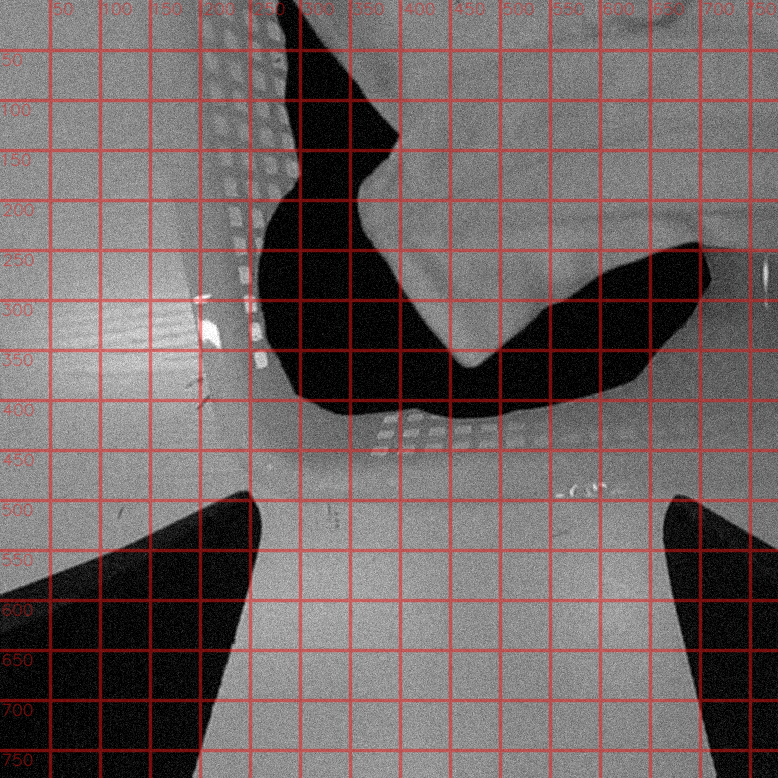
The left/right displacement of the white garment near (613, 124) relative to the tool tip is 2 in right.
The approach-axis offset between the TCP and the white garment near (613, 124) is 7 in.
